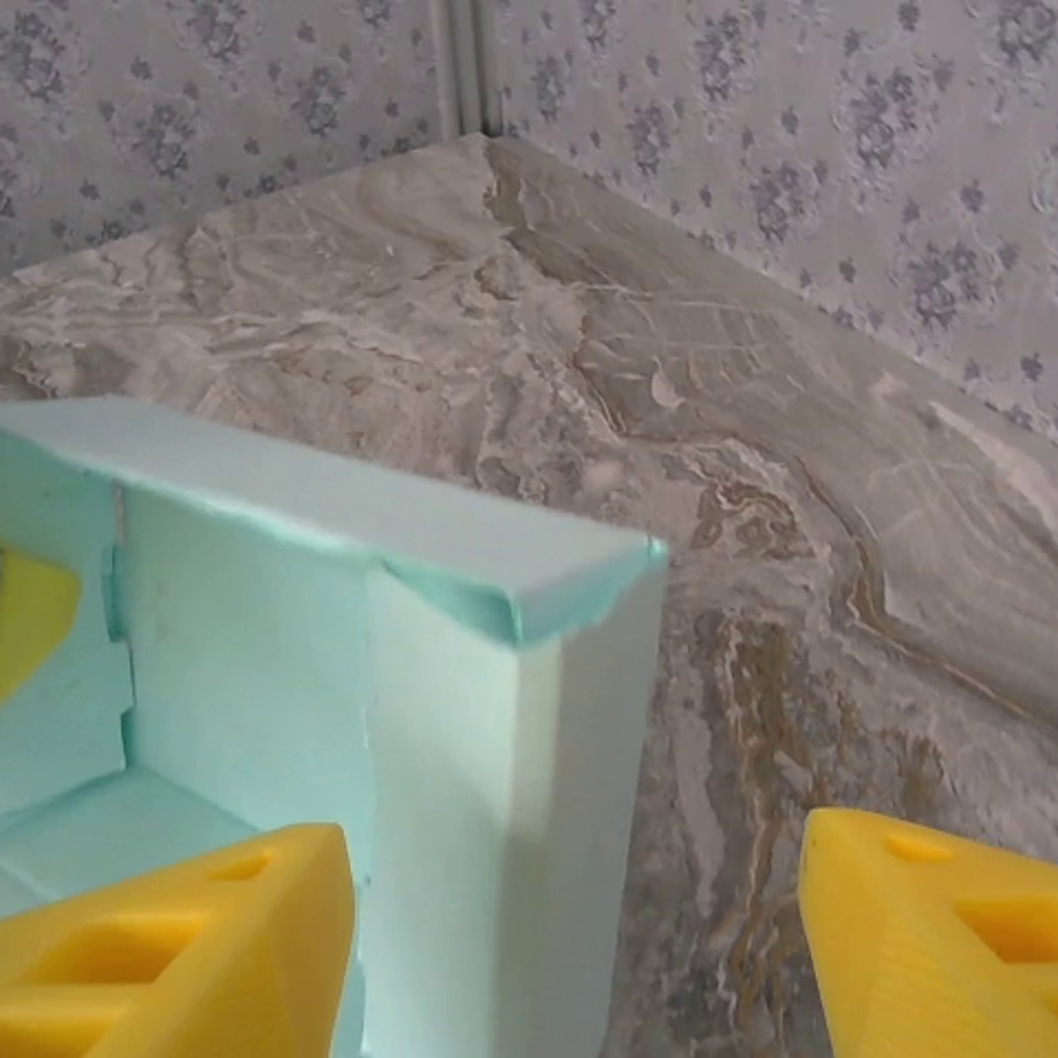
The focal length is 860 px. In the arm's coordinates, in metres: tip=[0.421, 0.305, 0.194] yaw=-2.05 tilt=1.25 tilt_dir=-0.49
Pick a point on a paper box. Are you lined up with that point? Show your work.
Paper box: at (402, 660)
Going straight down, the gripper lands at: (572, 980)
Gap right in the image ≈ -0.022 m
Gap up in the image ≈ 0.027 m
Image right, in the arm's axes = (cos(yaw), sin(yaw)) = (cos(-2.05), sin(-2.05)) = (-0.461, -0.887)
Image up, in the arm's axes = (-sin(yaw), cos(yaw)) = (0.887, -0.461)
Move = gap right × image right + gap up × image up = -0.022 × (-0.461, -0.887) + 0.027 × (0.887, -0.461) = (0.034, 0.007) m
New position = tip + move = (0.421, 0.305) + (0.034, 0.007) = (0.455, 0.312) m
Length of the move = √(0.034² + 0.007²) = 0.035 m
Lined up (within 0.02 m)? 0.035 ≥ 0.02, so no
